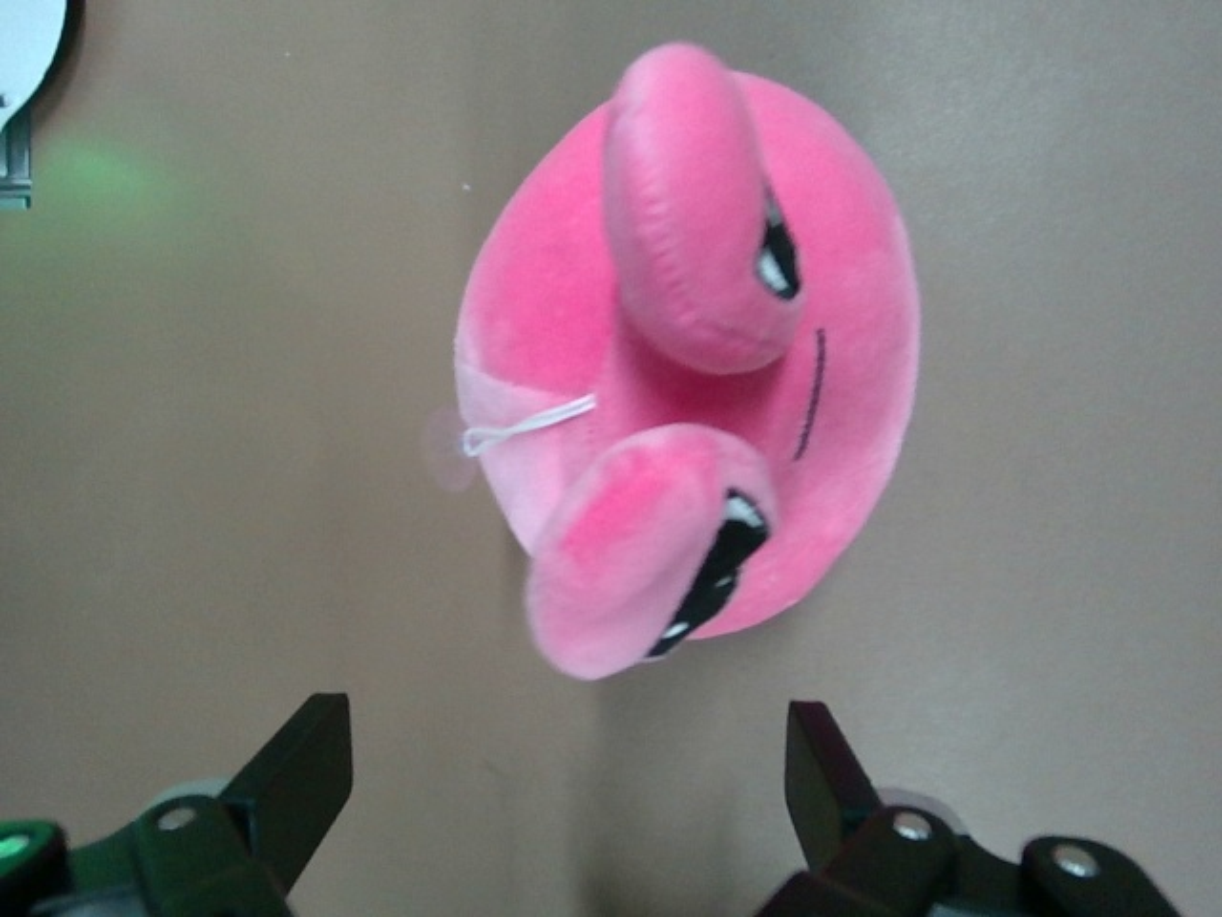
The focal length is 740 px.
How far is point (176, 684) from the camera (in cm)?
41.7
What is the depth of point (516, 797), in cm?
36.2
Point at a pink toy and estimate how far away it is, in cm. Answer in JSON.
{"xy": [684, 348], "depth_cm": 13.4}
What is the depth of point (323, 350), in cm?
37.5
